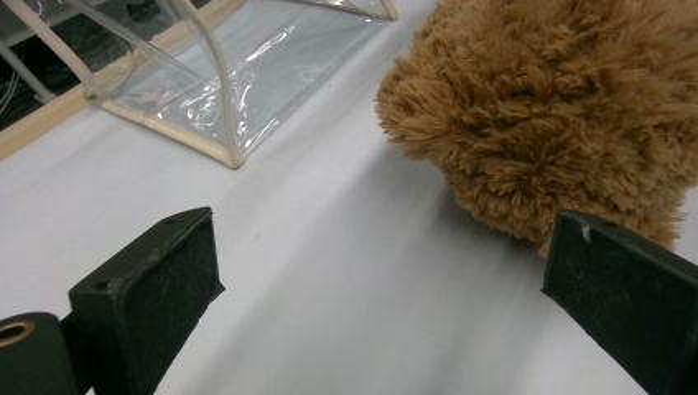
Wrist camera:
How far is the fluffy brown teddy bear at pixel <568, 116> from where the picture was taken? About 12.5 cm
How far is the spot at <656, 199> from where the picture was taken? About 14.1 cm
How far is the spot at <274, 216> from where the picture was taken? About 24.3 cm
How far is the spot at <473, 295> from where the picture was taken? About 19.6 cm
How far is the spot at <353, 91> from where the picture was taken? About 31.7 cm
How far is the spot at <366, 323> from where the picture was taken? About 19.3 cm
